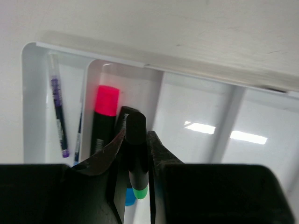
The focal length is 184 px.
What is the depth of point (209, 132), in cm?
22.2
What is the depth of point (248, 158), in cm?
22.3
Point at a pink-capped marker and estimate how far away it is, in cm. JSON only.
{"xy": [106, 100], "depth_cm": 21.7}
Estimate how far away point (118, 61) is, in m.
0.181
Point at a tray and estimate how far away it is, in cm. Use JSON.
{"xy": [196, 107], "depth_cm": 21.7}
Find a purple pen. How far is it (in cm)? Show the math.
Location: (60, 112)
Endpoints: (51, 53), (63, 157)
Span in the image = sqrt((63 - 51)^2 + (157 - 53)^2) = 105 px
Real span: about 14.2 cm
Distance = focal length * real span / span in the image = 184 * 14.2 / 105 = 24.9 cm
